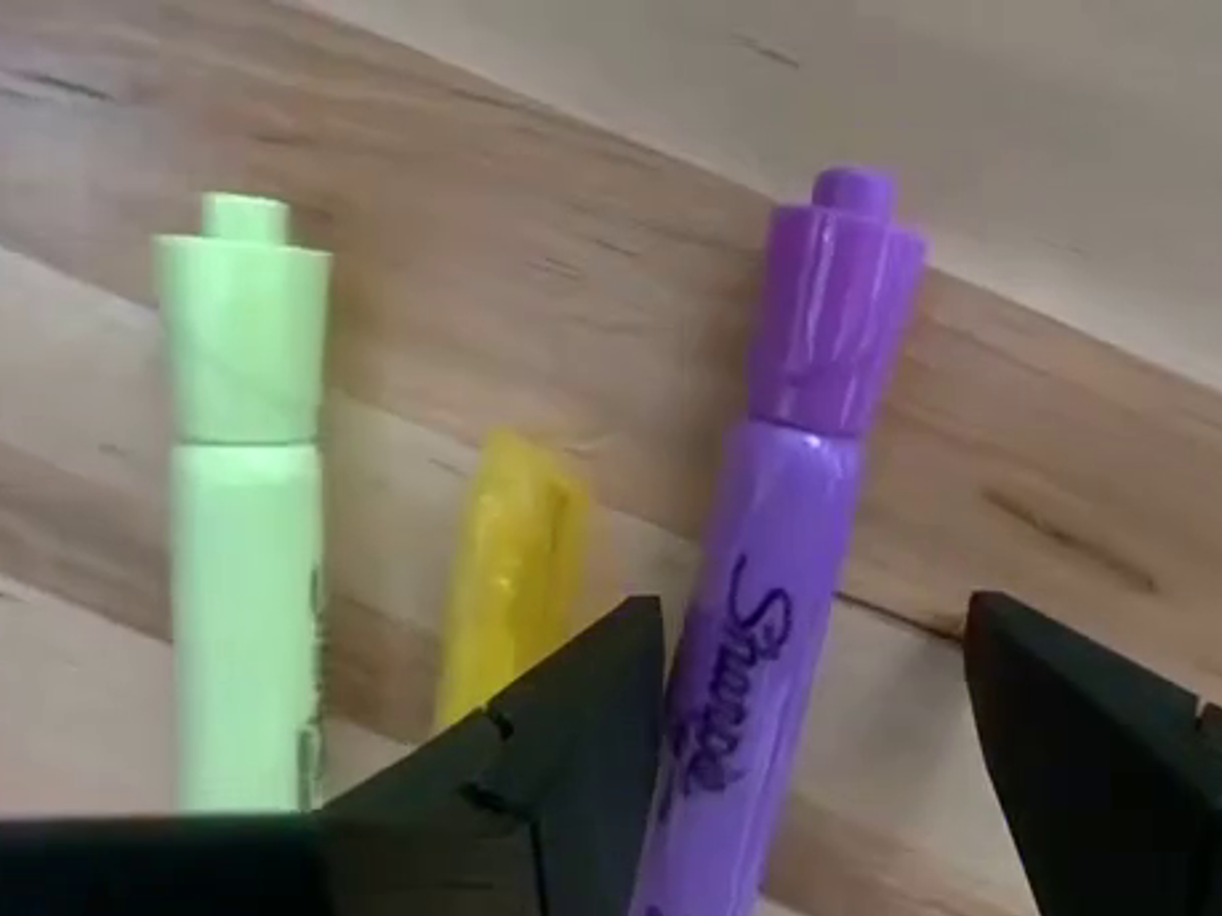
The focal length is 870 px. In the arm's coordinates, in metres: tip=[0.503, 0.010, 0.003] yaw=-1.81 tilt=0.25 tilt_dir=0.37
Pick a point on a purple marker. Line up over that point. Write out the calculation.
Purple marker: at (781, 533)
Where the gripper would land: (825, 630)
Offset right in the picture ≈ -0.005 m
Offset up in the picture ≈ 0.014 m
Picture right, in the arm's axes = (cos(yaw), sin(yaw)) = (cos(-1.81), sin(-1.81)) = (-0.237, -0.972)
Picture up, in the arm's axes = (-sin(yaw), cos(yaw)) = (0.972, -0.237)
Move = offset right * picture right + offset up * picture up = -0.005 * (-0.237, -0.972) + 0.014 * (0.972, -0.237) = (0.015, 0.002) m
Goal = tip + move = (0.503, 0.010) + (0.015, 0.002) = (0.518, 0.012) m
Distance to move = sqrt(0.015^2 + 0.002^2) = 0.015 m
Lined up already (within 0.02 m)? 0.015 < 0.02, so yes
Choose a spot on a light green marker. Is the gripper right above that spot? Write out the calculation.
Light green marker: at (235, 507)
Where the gripper would land: (825, 630)
Offset right in the picture ≈ -0.073 m
Offset up in the picture ≈ 0.015 m
Picture right, in the arm's axes = (cos(yaw), sin(yaw)) = (cos(-1.81), sin(-1.81)) = (-0.237, -0.972)
Picture up, in the arm's axes = (-sin(yaw), cos(yaw)) = (0.972, -0.237)
Move = offset right * picture right + offset up * picture up = -0.073 * (-0.237, -0.972) + 0.015 * (0.972, -0.237) = (0.032, 0.067) m
Goal = tip + move = (0.503, 0.010) + (0.032, 0.067) = (0.535, 0.077) m
Distance to move = sqrt(0.032^2 + 0.067^2) = 0.074 m
Lined up (within 0.02 m)? 0.074 >= 0.02, so no
